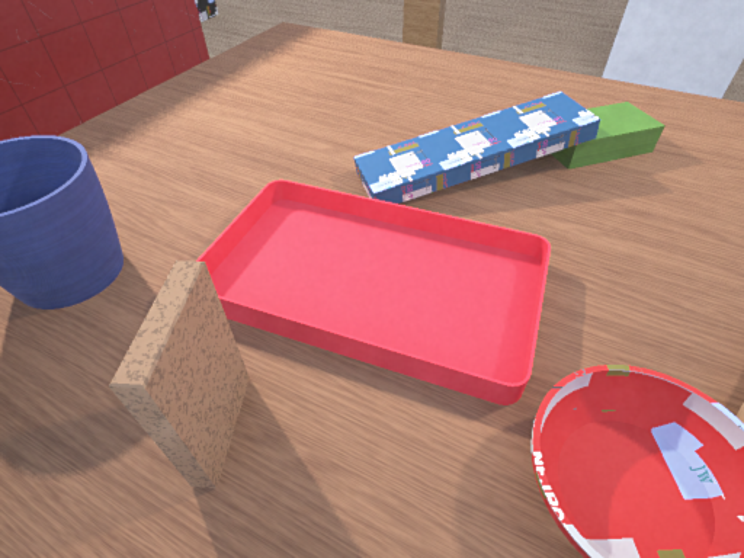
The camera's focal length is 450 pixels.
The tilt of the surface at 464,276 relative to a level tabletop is 0°.
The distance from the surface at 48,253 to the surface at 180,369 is 13.7 centimeters.
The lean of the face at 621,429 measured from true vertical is 89°.
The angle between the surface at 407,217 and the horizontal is 89°.
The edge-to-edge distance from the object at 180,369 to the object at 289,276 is 3.0 centimeters.
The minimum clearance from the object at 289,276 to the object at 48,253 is 5.1 centimeters.
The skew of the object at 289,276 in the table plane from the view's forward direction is 69°.
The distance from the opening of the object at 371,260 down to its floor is 1.7 centimeters.
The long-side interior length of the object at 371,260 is 19.3 centimeters.
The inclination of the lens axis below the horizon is 46°.
